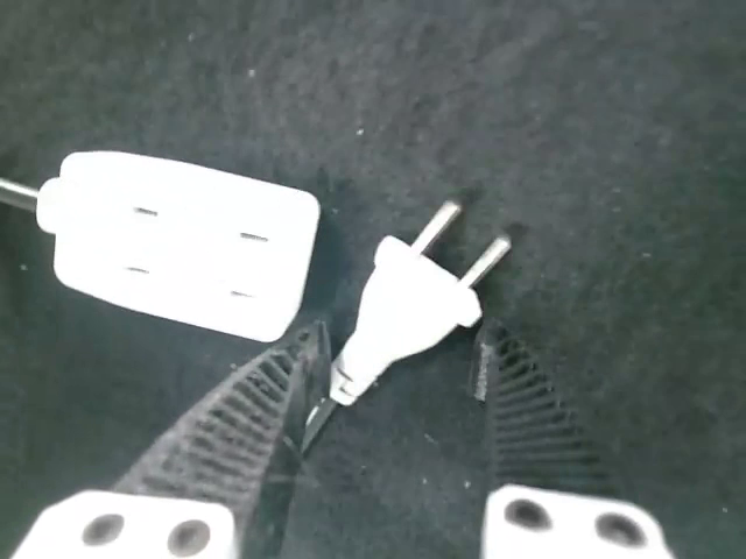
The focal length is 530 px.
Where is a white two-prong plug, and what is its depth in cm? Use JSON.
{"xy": [408, 305], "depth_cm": 11.4}
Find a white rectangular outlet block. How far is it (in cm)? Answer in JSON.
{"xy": [181, 243], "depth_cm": 10.5}
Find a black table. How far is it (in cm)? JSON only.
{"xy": [606, 105], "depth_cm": 11.1}
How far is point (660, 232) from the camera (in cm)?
11.5
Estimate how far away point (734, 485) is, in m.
0.125
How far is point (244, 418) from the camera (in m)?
0.097
